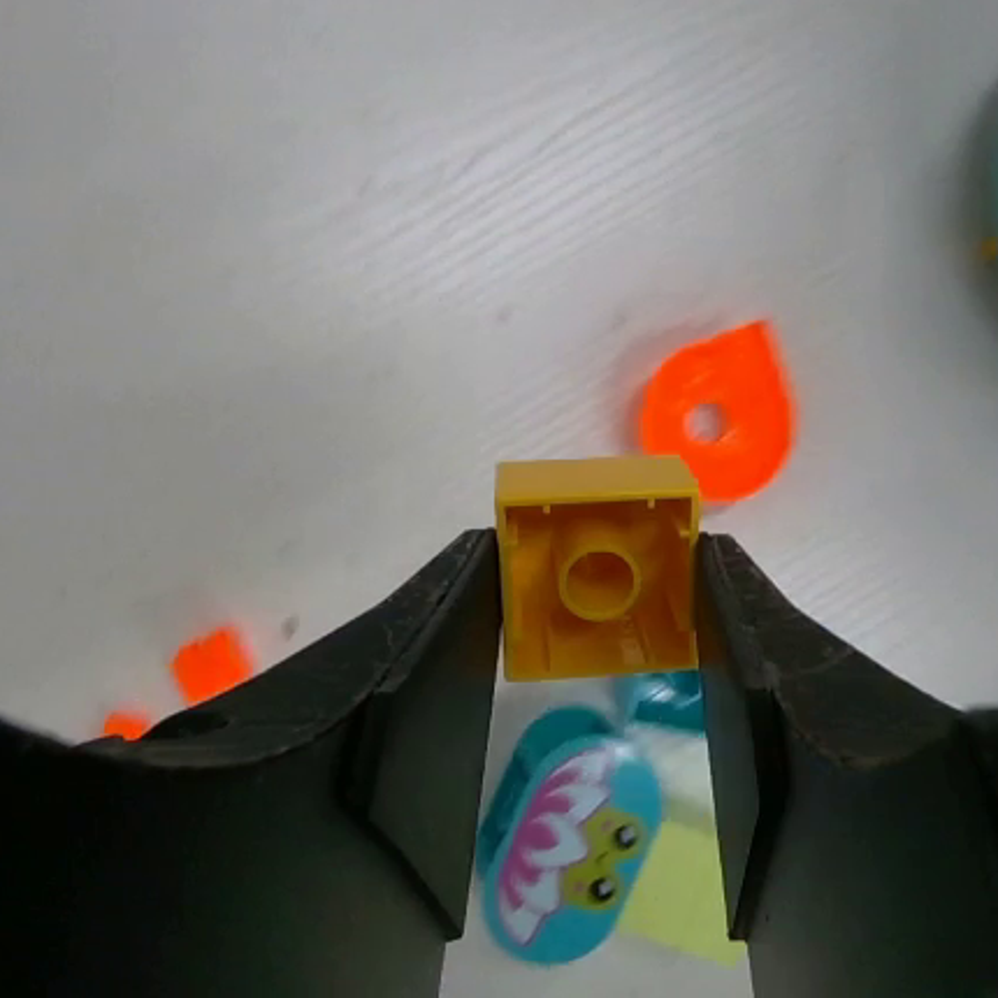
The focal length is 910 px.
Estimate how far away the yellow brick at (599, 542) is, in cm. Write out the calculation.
Real size ~ 3.7 cm
Edges: (596, 461), (605, 676)
Apparent size = sqrt((605 - 596)**2 + (676 - 461)**2) = 215 px
Depth = focal length * real size / apparent size = 910 * 3.7 / 215 = 15.7 cm
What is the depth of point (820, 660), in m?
0.09
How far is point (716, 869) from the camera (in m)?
0.25
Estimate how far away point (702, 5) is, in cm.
28.2
